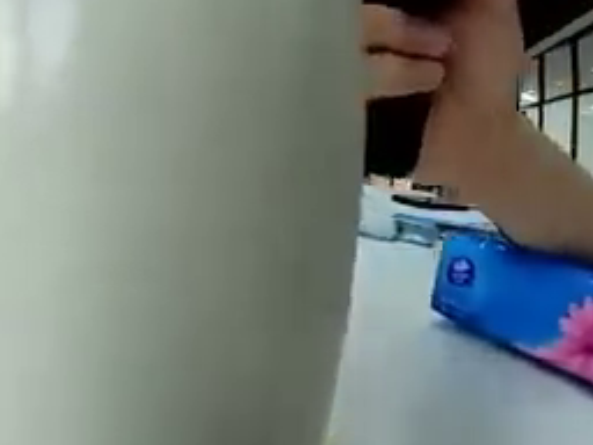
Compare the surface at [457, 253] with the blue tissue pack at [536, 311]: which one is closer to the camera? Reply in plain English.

That's the blue tissue pack at [536, 311].

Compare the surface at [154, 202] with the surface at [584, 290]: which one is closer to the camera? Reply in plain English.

That's the surface at [154, 202].

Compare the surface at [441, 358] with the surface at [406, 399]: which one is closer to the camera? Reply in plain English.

That's the surface at [406, 399].

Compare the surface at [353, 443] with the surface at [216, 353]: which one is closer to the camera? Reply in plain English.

That's the surface at [216, 353].

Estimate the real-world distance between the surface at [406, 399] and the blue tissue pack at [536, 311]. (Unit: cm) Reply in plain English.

Straight line: 9.6 cm.

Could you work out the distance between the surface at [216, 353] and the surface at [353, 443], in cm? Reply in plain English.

Close to 12.5 cm.

